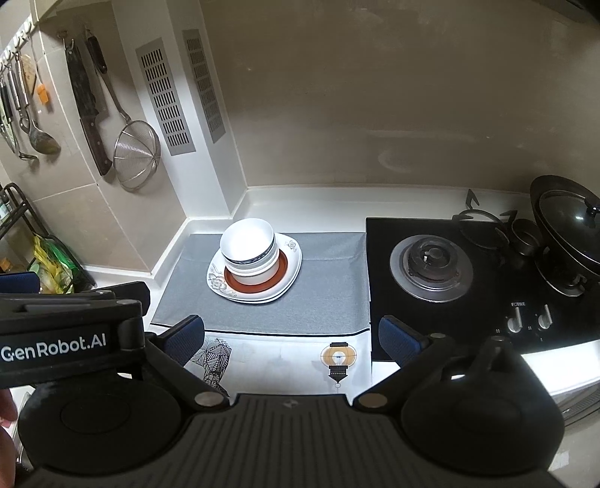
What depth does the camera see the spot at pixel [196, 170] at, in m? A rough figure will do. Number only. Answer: 0.67
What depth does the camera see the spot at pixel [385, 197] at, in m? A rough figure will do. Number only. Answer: 0.77
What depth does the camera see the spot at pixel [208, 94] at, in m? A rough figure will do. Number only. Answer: 0.59
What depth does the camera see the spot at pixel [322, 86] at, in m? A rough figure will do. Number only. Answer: 0.60
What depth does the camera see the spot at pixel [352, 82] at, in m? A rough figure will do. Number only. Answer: 0.57
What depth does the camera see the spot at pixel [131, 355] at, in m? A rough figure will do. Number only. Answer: 0.07
